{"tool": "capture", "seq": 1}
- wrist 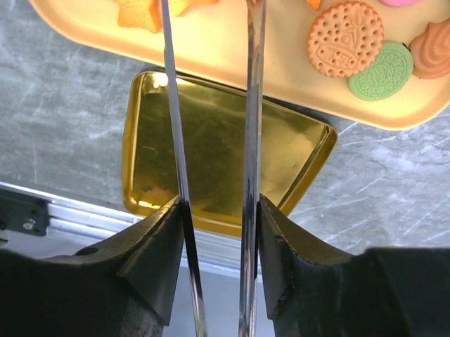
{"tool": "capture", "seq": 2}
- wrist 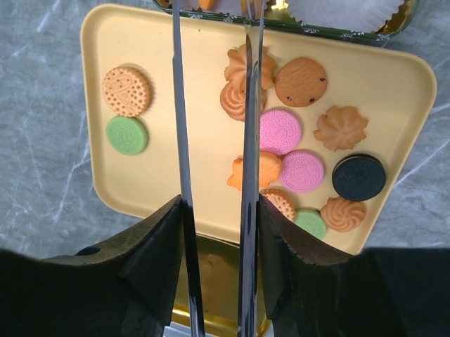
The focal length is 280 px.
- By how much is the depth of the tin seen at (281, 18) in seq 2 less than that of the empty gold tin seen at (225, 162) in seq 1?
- 7 centimetres.
